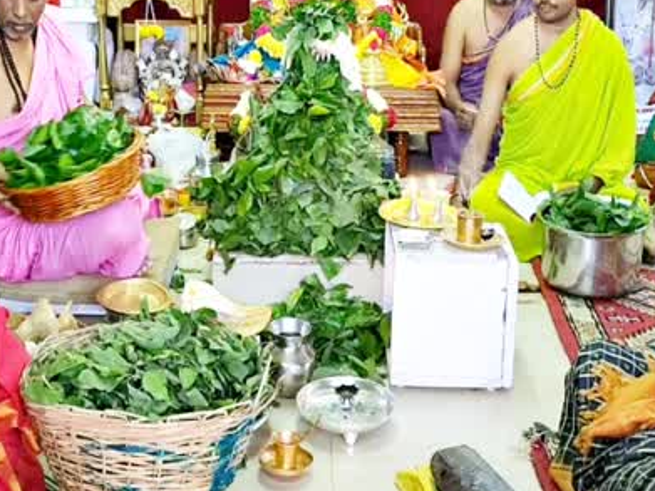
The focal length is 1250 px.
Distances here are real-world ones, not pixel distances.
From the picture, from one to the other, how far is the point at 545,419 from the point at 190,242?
2.08 meters

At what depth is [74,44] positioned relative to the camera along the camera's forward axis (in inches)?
192

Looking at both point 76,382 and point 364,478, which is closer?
point 76,382

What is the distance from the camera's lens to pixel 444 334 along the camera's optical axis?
4.20 meters

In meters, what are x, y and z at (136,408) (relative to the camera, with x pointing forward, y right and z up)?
(3.02, -0.47, -0.40)

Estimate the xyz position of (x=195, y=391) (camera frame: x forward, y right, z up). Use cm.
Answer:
(307, -33, -36)

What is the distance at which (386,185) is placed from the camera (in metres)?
4.76

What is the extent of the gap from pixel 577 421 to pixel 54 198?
6.15 ft

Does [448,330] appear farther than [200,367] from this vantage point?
Yes

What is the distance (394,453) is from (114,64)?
3.94 metres

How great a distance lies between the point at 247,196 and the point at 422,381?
0.93 metres

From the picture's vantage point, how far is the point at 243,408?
306cm

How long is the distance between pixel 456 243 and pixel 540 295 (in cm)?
104

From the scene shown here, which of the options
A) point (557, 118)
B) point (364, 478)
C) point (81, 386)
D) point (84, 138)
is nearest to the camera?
point (81, 386)

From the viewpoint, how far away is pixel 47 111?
4652 millimetres

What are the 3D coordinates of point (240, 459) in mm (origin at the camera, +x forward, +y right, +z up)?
(3319, -233, -572)

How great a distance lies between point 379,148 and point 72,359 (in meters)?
2.15

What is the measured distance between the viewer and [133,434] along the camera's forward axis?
9.71 feet

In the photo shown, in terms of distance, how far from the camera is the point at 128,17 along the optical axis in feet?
25.7

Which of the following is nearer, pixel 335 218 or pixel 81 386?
pixel 81 386

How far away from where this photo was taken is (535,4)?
18.3ft

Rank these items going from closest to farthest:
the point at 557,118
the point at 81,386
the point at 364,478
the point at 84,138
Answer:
the point at 81,386, the point at 364,478, the point at 84,138, the point at 557,118

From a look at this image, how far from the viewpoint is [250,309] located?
4310 millimetres
